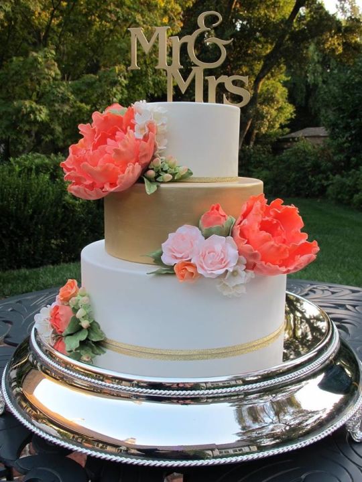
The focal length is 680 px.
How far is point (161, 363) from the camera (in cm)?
83.8
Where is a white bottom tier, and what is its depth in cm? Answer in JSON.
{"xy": [184, 319], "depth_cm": 83.1}
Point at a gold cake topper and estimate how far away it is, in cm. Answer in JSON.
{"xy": [194, 59], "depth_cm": 91.3}
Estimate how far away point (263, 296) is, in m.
0.872
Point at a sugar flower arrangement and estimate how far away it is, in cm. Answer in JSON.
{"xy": [237, 246], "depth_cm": 80.5}
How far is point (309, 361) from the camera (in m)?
0.878
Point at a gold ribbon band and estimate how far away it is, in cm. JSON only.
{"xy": [193, 353], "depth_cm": 83.3}
